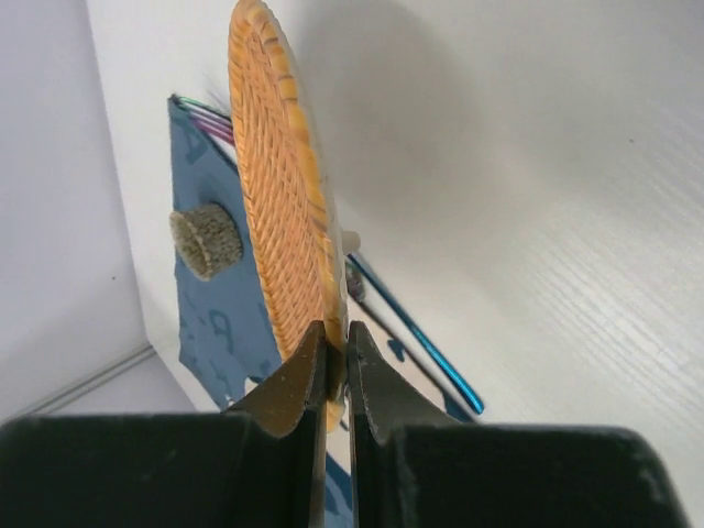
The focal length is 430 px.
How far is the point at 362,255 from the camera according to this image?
0.939ft

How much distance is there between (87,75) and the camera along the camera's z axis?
0.499m

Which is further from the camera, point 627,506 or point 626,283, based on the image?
point 626,283

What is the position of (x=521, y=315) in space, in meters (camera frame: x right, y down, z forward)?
(0.085, 0.024, 0.215)

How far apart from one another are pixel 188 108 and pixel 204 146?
3.5 cm

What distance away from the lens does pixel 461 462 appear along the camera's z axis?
3.2cm

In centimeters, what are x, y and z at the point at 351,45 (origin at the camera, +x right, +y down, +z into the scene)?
(0.0, -11.4, 21.9)

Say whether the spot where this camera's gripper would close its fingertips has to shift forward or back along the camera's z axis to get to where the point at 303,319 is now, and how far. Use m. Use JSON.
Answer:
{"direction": "forward", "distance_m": 0.057}

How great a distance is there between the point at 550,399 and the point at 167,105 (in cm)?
39.3

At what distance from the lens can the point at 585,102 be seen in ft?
0.508

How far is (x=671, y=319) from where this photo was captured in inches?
6.49

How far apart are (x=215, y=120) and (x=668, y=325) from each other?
329 millimetres

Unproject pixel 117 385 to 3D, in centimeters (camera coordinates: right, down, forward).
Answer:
(-56.4, 28.3, 102.7)

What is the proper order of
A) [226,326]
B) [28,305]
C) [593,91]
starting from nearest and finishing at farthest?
[593,91] → [226,326] → [28,305]

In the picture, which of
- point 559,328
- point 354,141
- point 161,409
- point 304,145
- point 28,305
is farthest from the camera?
point 161,409

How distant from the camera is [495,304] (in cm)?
22.4

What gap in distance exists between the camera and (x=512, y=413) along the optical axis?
0.249 meters

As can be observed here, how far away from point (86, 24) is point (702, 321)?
0.586m

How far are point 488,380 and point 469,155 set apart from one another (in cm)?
13.1

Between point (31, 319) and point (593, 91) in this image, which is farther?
point (31, 319)

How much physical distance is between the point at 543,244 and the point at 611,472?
0.570 ft

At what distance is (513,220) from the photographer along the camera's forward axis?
195mm

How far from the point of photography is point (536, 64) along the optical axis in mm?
161

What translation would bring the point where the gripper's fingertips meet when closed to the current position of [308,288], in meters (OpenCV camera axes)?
(-0.016, -0.011, 0.043)

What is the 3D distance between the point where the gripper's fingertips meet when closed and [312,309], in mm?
42

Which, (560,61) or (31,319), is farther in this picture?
(31,319)

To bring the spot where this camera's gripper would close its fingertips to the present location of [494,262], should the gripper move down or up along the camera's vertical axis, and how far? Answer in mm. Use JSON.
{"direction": "up", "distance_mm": 23}
